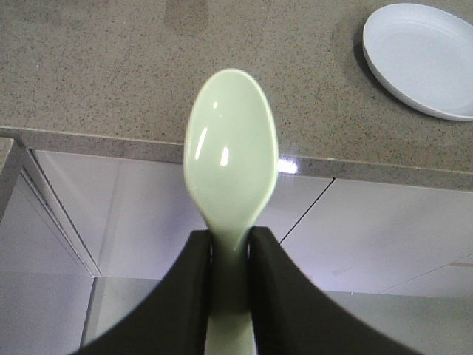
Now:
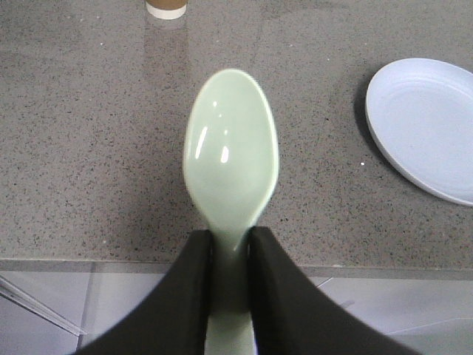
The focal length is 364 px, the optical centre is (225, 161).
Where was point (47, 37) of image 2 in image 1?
out of view
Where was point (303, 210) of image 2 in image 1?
[304, 117]
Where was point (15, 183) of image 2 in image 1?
[63, 79]
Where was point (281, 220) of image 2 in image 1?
[285, 122]
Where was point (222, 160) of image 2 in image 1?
moved
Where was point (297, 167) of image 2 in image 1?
[300, 85]
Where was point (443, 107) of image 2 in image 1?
[432, 46]
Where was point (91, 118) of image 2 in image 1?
[125, 36]
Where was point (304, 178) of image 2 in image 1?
[306, 94]
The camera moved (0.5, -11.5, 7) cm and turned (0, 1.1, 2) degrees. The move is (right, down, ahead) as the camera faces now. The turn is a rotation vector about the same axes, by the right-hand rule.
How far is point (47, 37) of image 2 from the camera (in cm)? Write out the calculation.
Match in image 1: out of view, so can't triangulate
Estimated depth ~ 48.3 cm
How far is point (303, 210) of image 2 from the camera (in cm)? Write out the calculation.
Match in image 1: (304, 117)
Lens distortion: small
With the camera's turn undone = (304, 117) rotated by (0, -1.1, -2) degrees = (295, 115)
Disparity in y = 115 - 210 = -95 px
Pixels from centre = 115 - 161 = -46 px
Depth = (focal length * move down - pixels from centre * move ahead) / disparity = (364 * (-11.5) - (-46) * 7) / (-95) = (-4186 - (-322)) / (-95) = -3864 / (-95) = 40.7 cm
